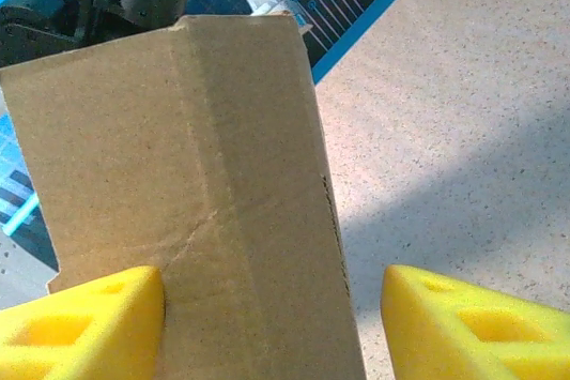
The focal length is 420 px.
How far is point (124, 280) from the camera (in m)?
0.082
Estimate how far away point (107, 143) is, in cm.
9.0
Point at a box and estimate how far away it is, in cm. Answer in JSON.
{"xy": [172, 140], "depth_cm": 9.0}
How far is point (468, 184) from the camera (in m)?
0.465
